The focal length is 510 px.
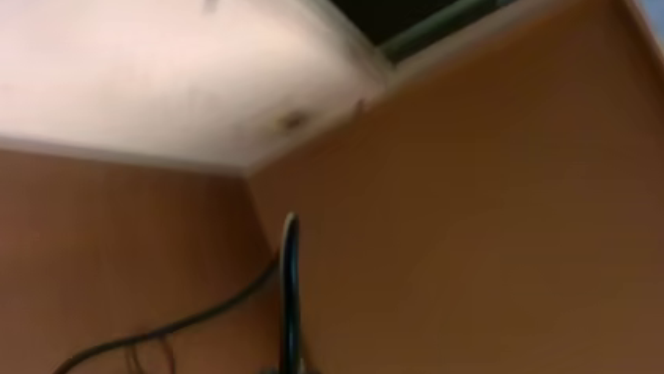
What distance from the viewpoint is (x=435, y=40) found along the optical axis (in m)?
1.031

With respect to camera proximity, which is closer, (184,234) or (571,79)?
(184,234)

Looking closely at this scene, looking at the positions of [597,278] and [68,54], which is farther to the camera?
[597,278]

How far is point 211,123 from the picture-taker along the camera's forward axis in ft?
2.701

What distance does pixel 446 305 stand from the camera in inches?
38.65

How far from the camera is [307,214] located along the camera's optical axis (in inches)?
43.89

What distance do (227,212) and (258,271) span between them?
0.136 m

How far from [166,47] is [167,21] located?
47 millimetres

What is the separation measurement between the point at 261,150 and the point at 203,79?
36.7 centimetres

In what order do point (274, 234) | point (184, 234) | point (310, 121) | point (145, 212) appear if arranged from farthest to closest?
1. point (274, 234)
2. point (310, 121)
3. point (184, 234)
4. point (145, 212)

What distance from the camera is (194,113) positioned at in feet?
2.514

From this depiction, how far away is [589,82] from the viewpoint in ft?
3.064

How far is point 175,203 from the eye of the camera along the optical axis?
0.896 metres

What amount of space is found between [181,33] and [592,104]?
71.9 centimetres

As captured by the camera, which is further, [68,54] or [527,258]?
[527,258]

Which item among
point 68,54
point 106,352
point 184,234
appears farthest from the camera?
point 184,234

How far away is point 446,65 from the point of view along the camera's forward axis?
40.82 inches

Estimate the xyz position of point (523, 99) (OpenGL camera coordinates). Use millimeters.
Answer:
(352, 160, -975)

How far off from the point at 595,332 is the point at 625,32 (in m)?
0.520

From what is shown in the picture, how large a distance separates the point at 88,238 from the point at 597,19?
36.09 inches

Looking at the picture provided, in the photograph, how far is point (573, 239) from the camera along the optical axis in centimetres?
91.6

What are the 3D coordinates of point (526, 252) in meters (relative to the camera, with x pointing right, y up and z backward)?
(0.352, -0.120, -0.943)

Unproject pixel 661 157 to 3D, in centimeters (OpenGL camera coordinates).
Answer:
(54.7, 4.7, -88.1)
